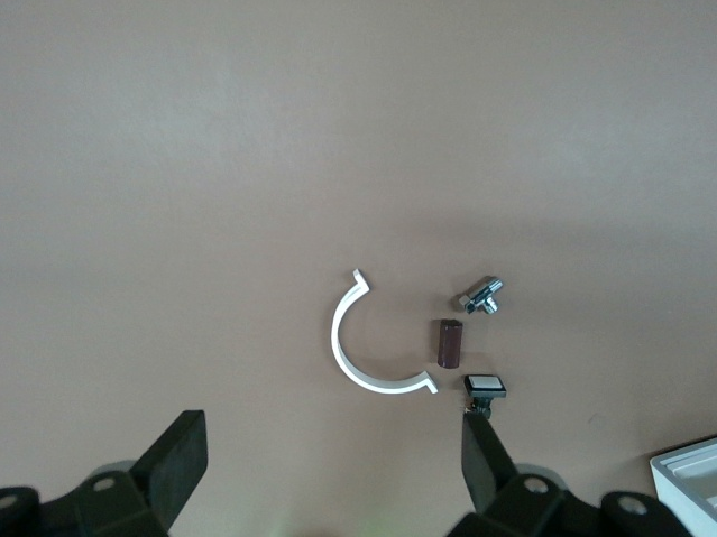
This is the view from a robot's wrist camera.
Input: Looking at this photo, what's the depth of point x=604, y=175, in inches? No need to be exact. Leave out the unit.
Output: 22
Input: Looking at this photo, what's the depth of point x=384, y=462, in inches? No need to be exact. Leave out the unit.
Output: 25
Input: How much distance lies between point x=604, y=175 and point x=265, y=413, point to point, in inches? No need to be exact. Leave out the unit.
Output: 22
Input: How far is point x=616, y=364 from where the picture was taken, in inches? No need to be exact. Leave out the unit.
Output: 24
